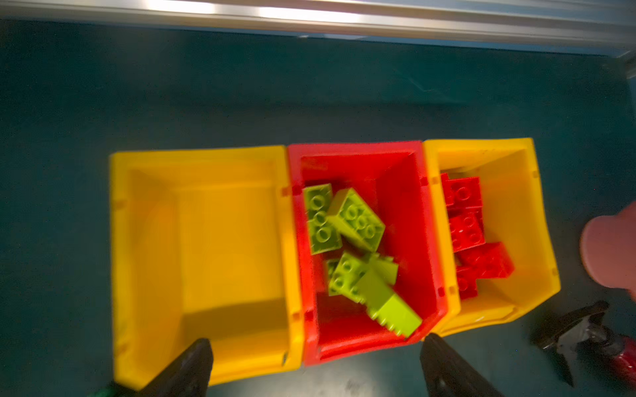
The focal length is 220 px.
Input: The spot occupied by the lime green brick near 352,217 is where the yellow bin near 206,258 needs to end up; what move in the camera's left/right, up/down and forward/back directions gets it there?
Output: Right 14.7 cm; up 4.0 cm; back 1.4 cm.
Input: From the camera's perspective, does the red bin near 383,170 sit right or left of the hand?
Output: Right.
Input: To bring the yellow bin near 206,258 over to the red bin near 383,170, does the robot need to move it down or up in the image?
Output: Up.
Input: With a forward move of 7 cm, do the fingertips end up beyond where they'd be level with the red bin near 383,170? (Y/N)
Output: N.
